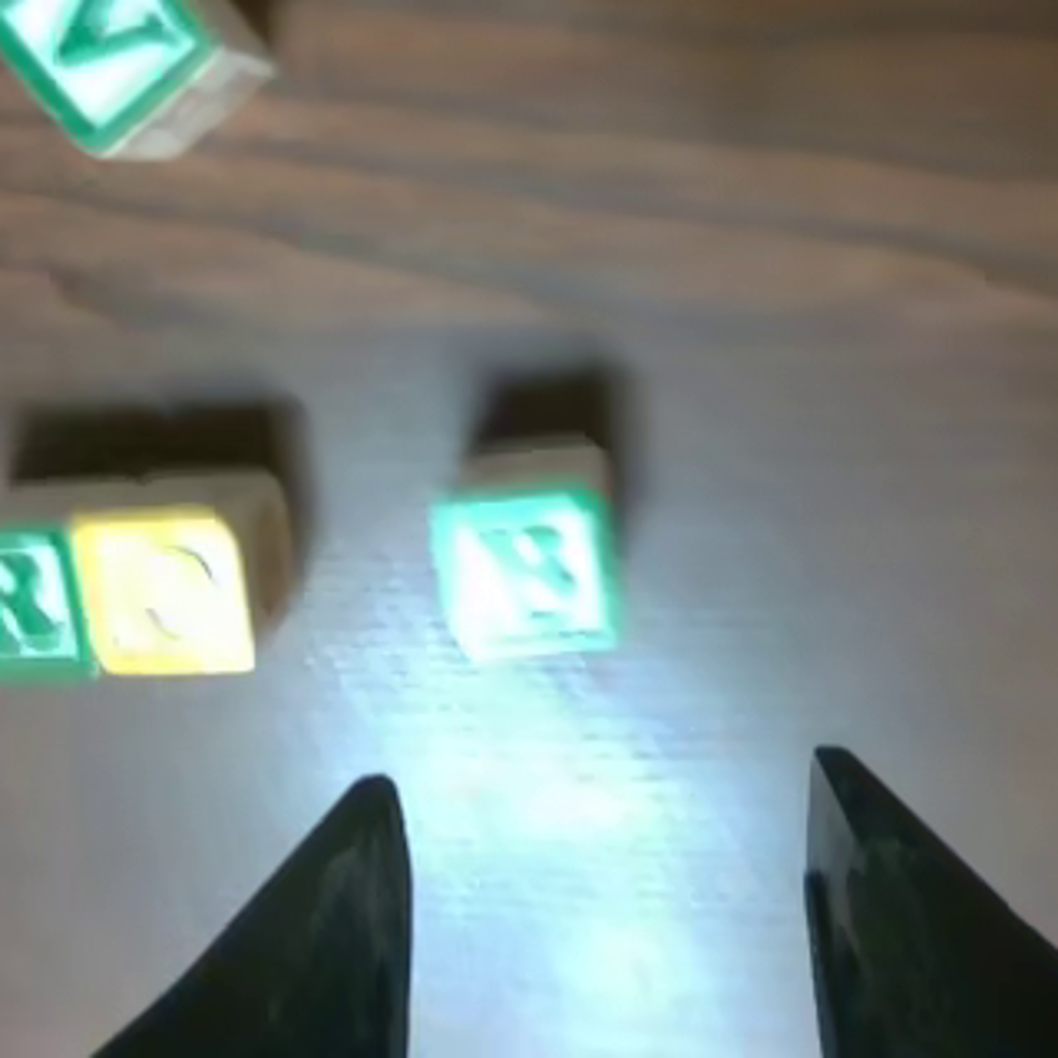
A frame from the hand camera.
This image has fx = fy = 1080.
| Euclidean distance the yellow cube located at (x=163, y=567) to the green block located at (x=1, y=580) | 0.031 m |
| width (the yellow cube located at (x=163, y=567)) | 0.032 m |
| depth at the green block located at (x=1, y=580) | 0.196 m |
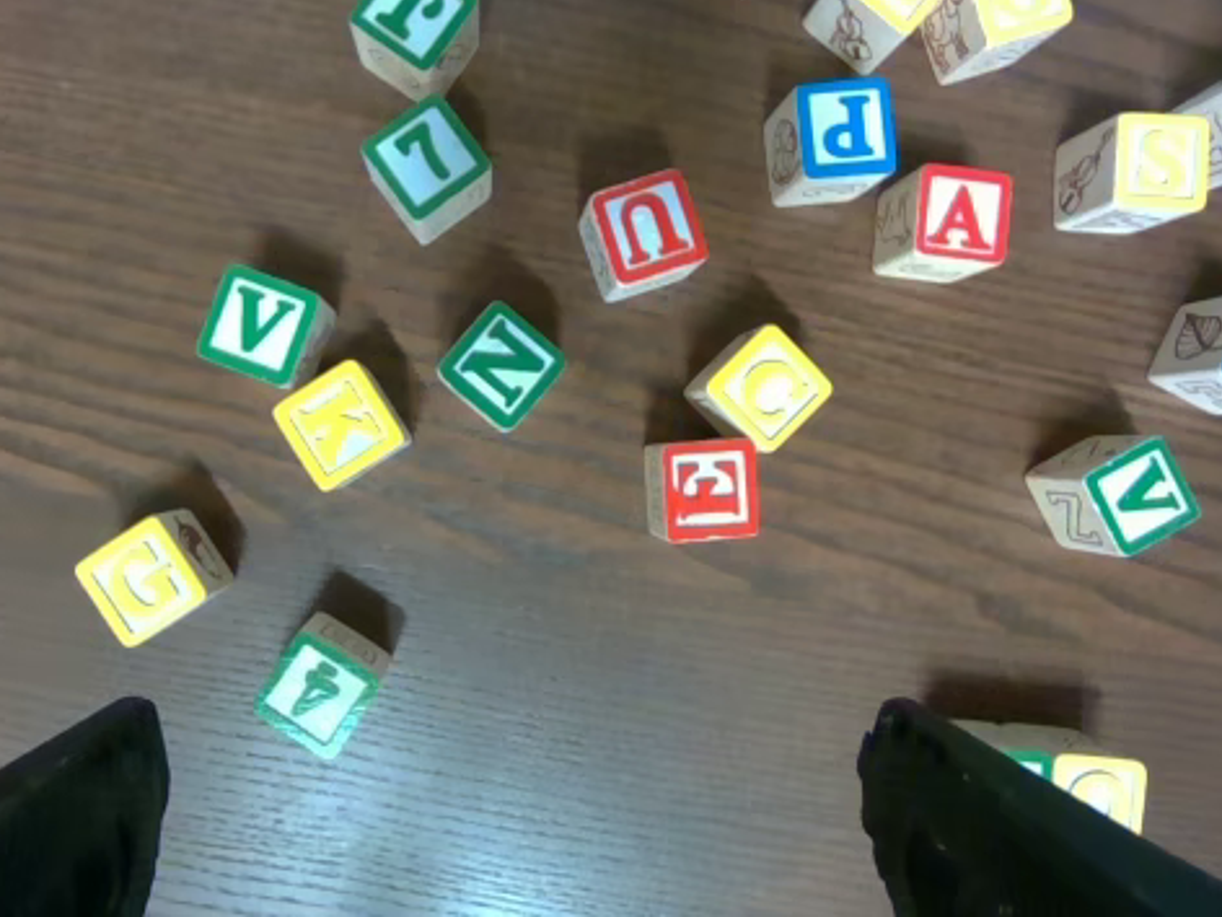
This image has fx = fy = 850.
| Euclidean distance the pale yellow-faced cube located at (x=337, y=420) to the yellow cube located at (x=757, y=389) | 0.128 m |
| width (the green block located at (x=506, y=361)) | 0.031 m |
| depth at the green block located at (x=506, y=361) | 0.256 m |
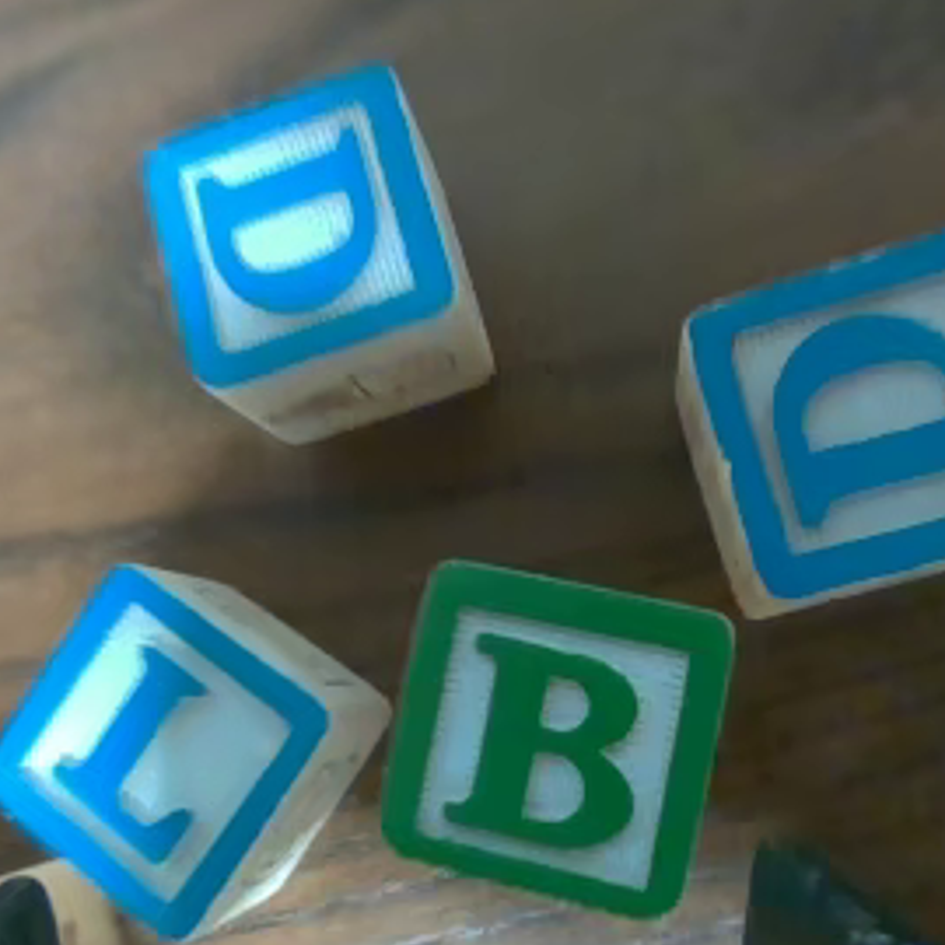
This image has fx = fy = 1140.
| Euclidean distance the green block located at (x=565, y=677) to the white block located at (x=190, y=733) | 0.039 m |
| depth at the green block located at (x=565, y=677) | 0.110 m |
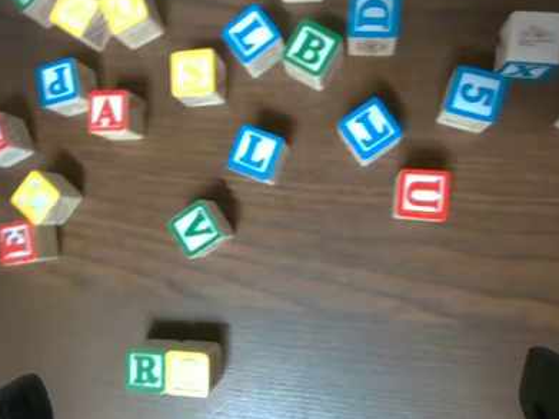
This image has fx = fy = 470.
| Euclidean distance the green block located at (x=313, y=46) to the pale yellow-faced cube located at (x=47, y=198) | 0.214 m |
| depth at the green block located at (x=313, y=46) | 0.297 m |
